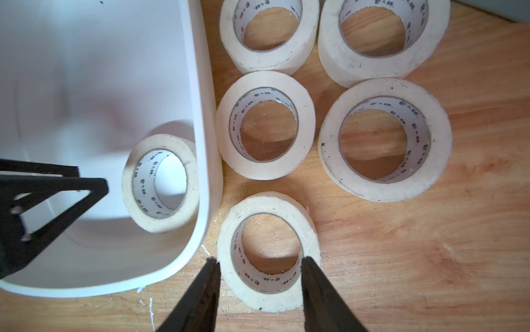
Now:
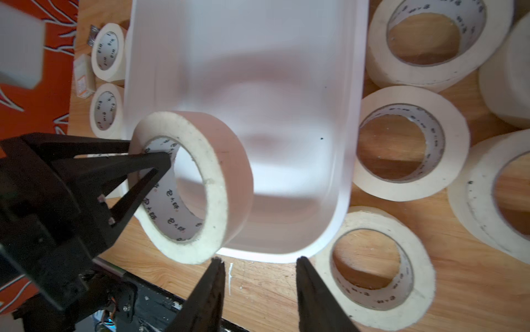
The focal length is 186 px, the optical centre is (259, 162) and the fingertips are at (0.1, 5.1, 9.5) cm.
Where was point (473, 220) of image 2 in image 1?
[333, 177]
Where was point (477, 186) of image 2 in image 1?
[328, 146]
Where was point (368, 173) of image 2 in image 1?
[248, 160]
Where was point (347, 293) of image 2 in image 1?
[254, 286]
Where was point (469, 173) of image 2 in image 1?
[320, 136]
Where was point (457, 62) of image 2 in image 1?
[290, 43]
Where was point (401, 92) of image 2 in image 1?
[256, 78]
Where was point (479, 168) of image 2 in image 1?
[326, 130]
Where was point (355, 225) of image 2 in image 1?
[246, 214]
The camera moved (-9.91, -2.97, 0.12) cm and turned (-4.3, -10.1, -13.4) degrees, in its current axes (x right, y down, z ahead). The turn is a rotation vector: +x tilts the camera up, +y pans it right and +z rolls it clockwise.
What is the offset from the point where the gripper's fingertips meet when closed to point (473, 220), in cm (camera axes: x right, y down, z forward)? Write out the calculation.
In image 1: (333, 177)
Lens distortion: small
With the camera's turn undone = (333, 177) rotated by (4.3, 10.1, 13.4) degrees = (369, 186)
Shift in x = 369 − 473 = -104 px
Pixels from centre = 369 − 259 = 110 px
Depth = (focal length × move right − pixels from centre × move ahead) ÷ shift = (186 × (-9.91) − 110 × 0.12) ÷ (-104) = (-1843.26 − 13.2) ÷ (-104) = -1856.46 ÷ (-104) = 17.9 cm
Right of the camera ≈ 20.7 cm
Down from the camera ≈ 5.2 cm
From the fingertips = (right, down, depth) − fingertips = (20.7, 5.2, 17.9) − (0.1, 5.1, 9.5) = (20.6, 0.1, 8.4) cm
Between the fingers? no
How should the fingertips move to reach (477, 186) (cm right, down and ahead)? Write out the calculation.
In image 1: (328, 146)
Lens distortion: small
With the camera's turn undone = (328, 146) rotated by (4.3, 10.1, 13.4) degrees = (372, 152)
Shift in x = 372 − 477 = -105 px
Pixels from centre = 372 − 259 = 113 px
Depth = (focal length × move right − pixels from centre × move ahead) ÷ shift = (186 × (-9.91) − 113 × 0.12) ÷ (-105) = (-1843.26 − 13.56) ÷ (-105) = -1856.82 ÷ (-105) = 17.7 cm
Right of the camera ≈ 20.8 cm
Down from the camera ≈ 2.1 cm
From the fingertips = (right, down, depth) − fingertips = (20.8, 2.1, 17.7) − (0.1, 5.1, 9.5) = (20.7, -3.0, 8.2) cm
Between the fingers? no
